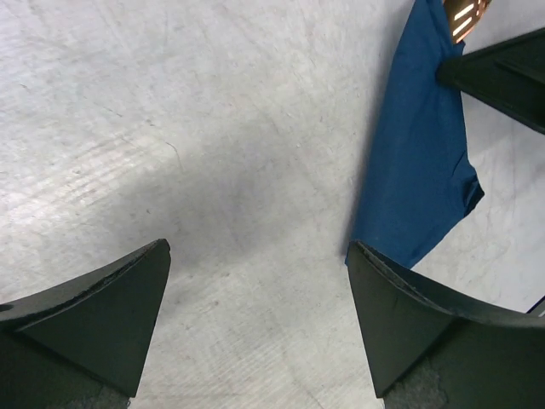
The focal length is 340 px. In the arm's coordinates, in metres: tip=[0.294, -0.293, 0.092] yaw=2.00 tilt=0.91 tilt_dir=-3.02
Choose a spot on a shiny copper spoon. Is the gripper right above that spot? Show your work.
Shiny copper spoon: at (466, 16)
Going straight down, the gripper lands at: (222, 230)
Offset right in the image: about 0.160 m
Offset up in the image: about 0.147 m
Image right, in the arm's axes = (cos(yaw), sin(yaw)) = (cos(2.00), sin(2.00)) = (-0.416, 0.909)
Image up, in the arm's axes = (-sin(yaw), cos(yaw)) = (-0.909, -0.416)
Move = offset right * image right + offset up * image up = 0.160 * (-0.416, 0.909) + 0.147 * (-0.909, -0.416) = (-0.200, 0.084) m
Target = tip + move = (0.294, -0.293) + (-0.200, 0.084) = (0.094, -0.209) m
Distance to move = sqrt((-0.200)^2 + 0.084^2) = 0.217 m
Lined up (within 0.02 m)? 0.217 >= 0.02, so no
